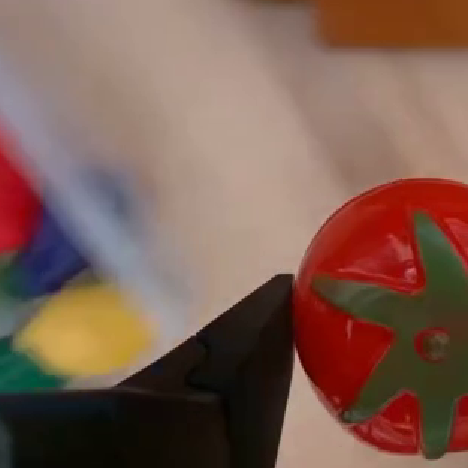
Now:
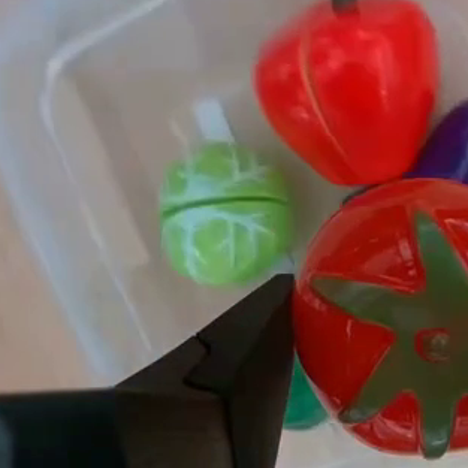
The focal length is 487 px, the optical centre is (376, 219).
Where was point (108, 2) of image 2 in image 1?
out of view
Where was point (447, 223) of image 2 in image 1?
moved
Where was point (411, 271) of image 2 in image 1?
moved
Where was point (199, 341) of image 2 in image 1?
on the gripper
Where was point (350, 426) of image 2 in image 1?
on the gripper
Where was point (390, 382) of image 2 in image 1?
moved
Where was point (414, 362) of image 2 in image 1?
moved
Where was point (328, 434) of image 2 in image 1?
hidden
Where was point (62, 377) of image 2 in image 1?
out of view
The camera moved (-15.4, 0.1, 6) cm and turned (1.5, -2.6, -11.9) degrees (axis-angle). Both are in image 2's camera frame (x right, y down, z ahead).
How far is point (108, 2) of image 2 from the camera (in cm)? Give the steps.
Match in image 1: out of view, so can't triangulate
Depth ≈ 20.2 cm
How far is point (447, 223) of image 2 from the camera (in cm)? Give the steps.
Match in image 1: it moved, so can't triangulate
Depth ≈ 8.2 cm
